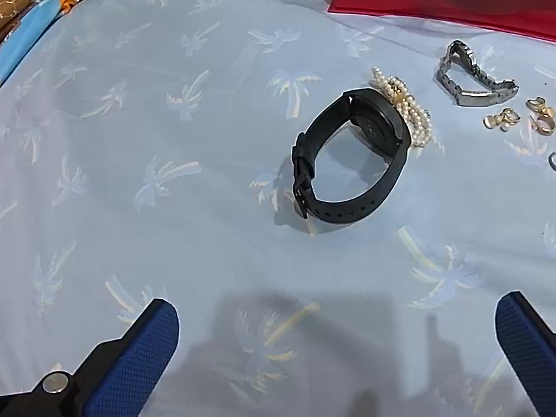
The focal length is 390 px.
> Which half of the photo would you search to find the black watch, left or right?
Right
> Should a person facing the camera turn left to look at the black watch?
Yes
